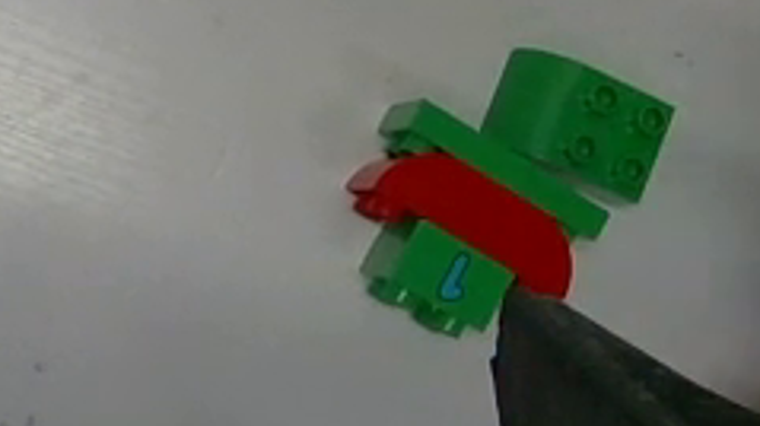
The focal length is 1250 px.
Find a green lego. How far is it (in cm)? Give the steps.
Position in the image: (564, 112)
Endpoints: (500, 85), (656, 155)
Size in the image = sqrt((656 - 500)**2 + (155 - 85)**2) = 171 px
Physical size ~ 4.9 cm
Distance = focal length * physical size / size in the image = 1250 * 4.9 / 171 = 35.8 cm
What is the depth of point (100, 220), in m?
0.36
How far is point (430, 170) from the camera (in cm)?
34.3
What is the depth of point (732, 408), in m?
0.10
